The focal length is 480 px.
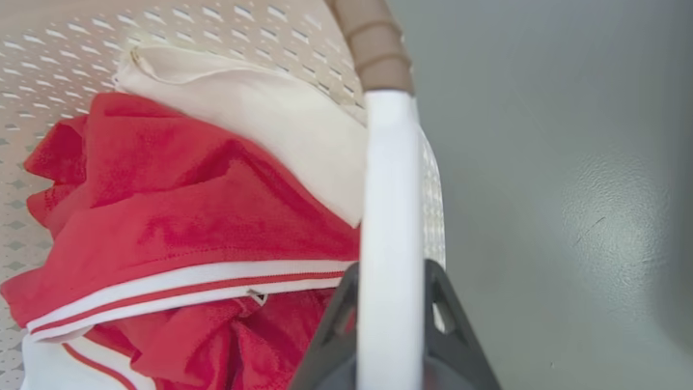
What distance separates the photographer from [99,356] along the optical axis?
0.20m

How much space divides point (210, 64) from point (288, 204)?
0.07 meters

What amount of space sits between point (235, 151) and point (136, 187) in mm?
43

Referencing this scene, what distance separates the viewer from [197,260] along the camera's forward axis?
186mm

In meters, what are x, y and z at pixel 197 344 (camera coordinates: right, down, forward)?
(-0.060, 0.061, 0.191)

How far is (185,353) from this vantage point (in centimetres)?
19.0

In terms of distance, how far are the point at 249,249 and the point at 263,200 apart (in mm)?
23

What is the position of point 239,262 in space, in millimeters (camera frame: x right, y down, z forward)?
(-43, 27, 192)

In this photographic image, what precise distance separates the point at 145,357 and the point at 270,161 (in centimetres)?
9.7

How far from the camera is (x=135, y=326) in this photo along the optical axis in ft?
0.64

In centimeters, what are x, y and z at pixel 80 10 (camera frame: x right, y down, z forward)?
(-10.2, -7.1, 19.3)

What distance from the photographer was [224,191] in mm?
200

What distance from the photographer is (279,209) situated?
0.21 metres

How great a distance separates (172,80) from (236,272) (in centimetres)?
8.9

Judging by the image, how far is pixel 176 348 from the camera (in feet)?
0.62

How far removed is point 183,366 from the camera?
0.19 m

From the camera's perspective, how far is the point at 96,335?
20.5 centimetres

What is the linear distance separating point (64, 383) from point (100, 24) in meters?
0.15
